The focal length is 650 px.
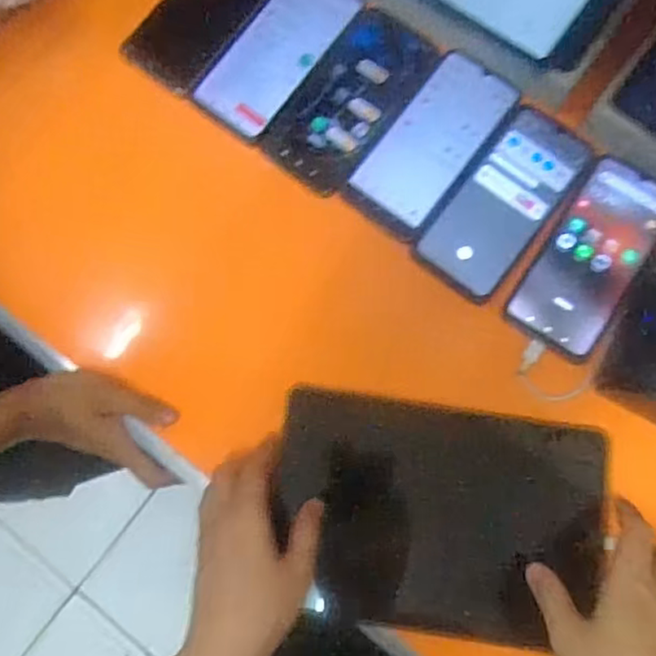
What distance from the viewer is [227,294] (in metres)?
0.538

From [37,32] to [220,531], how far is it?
422mm

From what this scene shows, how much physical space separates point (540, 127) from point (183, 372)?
358mm

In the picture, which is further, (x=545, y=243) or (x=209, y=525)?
(x=545, y=243)

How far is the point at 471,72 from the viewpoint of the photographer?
21.24 inches

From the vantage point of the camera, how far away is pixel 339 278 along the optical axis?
1.755 feet

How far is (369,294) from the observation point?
532 millimetres

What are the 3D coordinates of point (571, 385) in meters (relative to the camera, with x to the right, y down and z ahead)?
(0.195, 0.046, 0.518)

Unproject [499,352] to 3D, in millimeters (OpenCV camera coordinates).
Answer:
(138, 20, 523)

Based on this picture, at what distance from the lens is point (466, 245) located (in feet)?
1.730

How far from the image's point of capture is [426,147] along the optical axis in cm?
53.7

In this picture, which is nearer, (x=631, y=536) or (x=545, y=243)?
(x=631, y=536)

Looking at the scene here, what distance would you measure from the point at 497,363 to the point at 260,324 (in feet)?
0.643

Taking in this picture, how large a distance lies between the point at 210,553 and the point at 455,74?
420mm

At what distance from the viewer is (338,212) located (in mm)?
539

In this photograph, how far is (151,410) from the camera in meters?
0.523

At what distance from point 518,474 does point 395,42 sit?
0.366 metres

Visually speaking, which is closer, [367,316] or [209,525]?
[209,525]

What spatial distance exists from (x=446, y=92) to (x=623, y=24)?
0.462 ft

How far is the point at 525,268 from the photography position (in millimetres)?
528

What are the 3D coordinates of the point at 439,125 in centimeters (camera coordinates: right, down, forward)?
(9.3, -16.8, 53.6)
